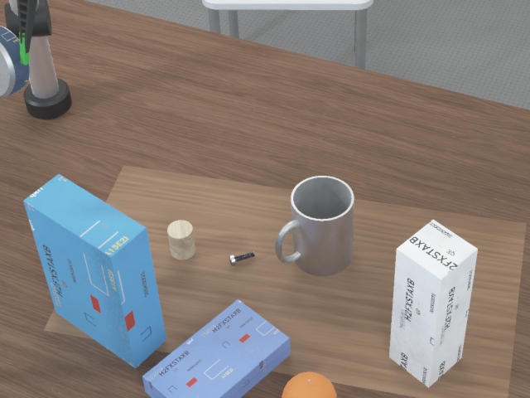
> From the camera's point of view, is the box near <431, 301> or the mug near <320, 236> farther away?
The mug.
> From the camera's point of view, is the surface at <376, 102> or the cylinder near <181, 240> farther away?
The surface at <376, 102>.
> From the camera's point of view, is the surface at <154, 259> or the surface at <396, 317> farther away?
The surface at <154, 259>.
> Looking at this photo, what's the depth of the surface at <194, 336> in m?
1.36 m.
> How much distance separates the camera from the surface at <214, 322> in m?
1.38 m.
